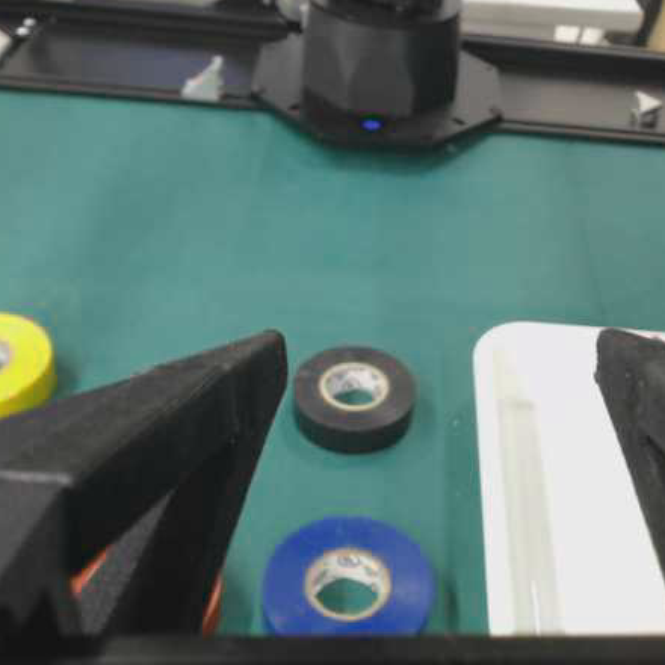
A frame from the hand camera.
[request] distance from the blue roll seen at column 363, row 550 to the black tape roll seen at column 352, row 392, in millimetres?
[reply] ~119 millimetres
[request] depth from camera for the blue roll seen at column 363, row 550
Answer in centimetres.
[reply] I'd say 43.8 centimetres.
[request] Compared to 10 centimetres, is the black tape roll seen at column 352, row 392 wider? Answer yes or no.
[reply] No
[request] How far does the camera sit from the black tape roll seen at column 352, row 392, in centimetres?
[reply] The depth is 53.8 centimetres.
